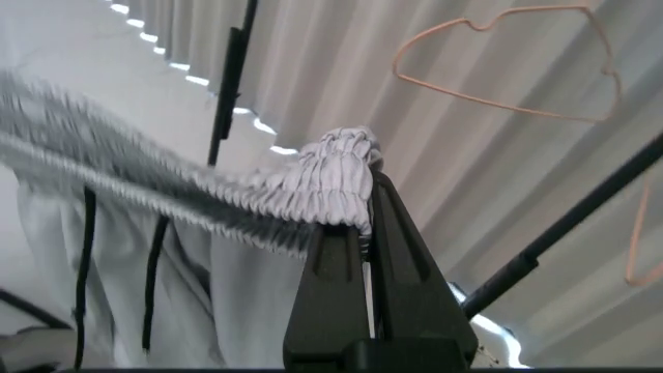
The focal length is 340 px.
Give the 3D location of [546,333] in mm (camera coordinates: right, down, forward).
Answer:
(828, 549, 1241)

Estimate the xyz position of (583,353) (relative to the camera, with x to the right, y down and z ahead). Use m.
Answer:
(0.931, 0.602, 1.190)

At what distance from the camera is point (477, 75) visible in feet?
3.608

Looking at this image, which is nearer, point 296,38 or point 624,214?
point 624,214

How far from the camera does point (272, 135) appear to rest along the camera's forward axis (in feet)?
5.766

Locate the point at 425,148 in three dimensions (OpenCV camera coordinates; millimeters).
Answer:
(382, -154, 1304)

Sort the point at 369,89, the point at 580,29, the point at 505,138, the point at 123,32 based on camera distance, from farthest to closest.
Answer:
the point at 123,32, the point at 369,89, the point at 505,138, the point at 580,29

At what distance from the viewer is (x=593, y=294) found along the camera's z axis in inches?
43.54

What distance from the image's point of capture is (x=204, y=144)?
154.4cm

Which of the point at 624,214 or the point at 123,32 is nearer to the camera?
the point at 624,214

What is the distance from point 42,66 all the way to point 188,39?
686 mm

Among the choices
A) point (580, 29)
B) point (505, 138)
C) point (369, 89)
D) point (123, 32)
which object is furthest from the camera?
point (123, 32)

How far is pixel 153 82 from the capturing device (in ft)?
5.706

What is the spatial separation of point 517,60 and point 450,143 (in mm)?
346

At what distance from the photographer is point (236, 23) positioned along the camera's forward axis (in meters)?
1.608

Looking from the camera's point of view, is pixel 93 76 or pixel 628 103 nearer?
pixel 628 103

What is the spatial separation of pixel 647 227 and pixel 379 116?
927mm

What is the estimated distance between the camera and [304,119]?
167.2 cm

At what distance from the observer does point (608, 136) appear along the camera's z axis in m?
0.938

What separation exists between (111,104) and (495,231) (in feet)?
5.631

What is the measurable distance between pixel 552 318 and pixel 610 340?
17.0 cm

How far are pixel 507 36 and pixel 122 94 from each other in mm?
1643

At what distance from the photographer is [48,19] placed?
179.8cm
